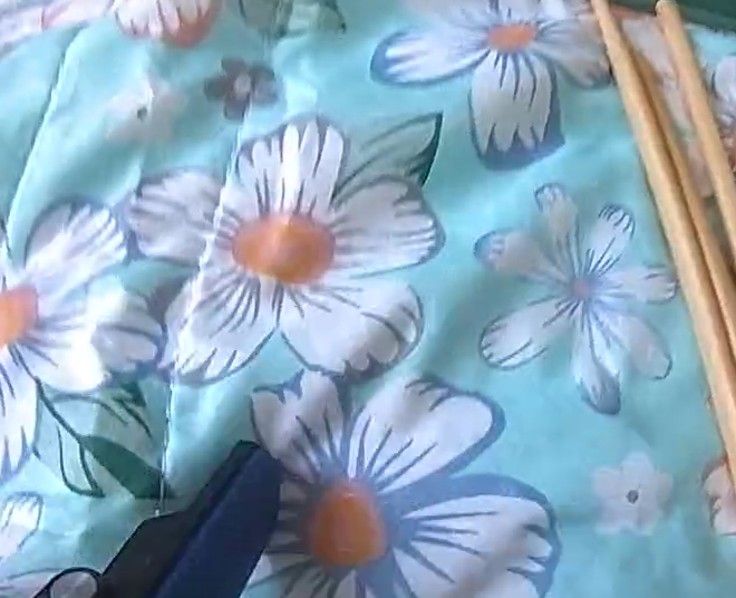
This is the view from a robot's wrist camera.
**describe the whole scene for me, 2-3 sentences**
A turquoise cloth printed with big white flowers with orange centers fills most of the view. Several thin wooden sticks lie along the right side. A dark blue and black gripper finger pokes in from the bottom left.

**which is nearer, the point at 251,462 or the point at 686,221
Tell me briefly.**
the point at 251,462

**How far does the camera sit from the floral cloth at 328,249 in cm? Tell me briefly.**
14.3 centimetres.

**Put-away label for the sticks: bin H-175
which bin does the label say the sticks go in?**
The label says they go in bin H-175.

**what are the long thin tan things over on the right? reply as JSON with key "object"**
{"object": "wooden sticks"}

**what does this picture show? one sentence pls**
It's a close view of a turquoise flower-print cloth with some wooden sticks at the right and part of a dark gripper at the bottom left.

